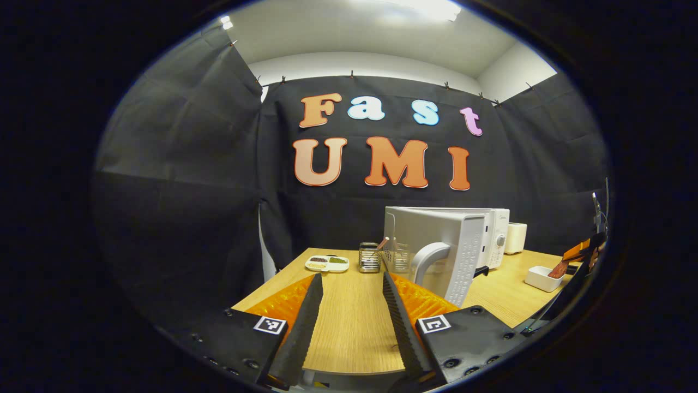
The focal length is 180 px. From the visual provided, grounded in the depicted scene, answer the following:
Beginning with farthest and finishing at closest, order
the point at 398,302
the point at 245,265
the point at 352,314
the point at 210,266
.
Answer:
the point at 245,265 > the point at 210,266 > the point at 352,314 > the point at 398,302

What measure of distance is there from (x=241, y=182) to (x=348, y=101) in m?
0.876

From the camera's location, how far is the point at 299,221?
0.993 metres

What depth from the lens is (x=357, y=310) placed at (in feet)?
1.025

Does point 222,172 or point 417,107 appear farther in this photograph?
point 417,107

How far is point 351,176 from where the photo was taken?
956 mm

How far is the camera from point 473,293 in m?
0.319

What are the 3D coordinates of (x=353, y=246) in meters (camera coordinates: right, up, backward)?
(0.027, -0.314, -0.951)

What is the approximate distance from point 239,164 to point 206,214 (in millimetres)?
375

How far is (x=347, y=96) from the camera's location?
100.3 centimetres

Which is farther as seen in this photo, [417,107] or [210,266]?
[417,107]

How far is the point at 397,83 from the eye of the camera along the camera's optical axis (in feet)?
3.289

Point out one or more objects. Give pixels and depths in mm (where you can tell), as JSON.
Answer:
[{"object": "food", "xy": [559, 269]}, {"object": "wire basket", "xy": [370, 257]}, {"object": "open door", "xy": [437, 245]}, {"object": "divided plate", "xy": [327, 263], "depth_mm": 608}]

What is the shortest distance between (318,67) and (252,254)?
179.3 cm

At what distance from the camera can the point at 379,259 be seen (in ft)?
1.926

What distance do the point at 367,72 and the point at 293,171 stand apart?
119.7 cm

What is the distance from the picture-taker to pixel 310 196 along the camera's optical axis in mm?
973

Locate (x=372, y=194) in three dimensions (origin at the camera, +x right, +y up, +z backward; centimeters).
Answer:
(12.6, 2.2, -93.8)
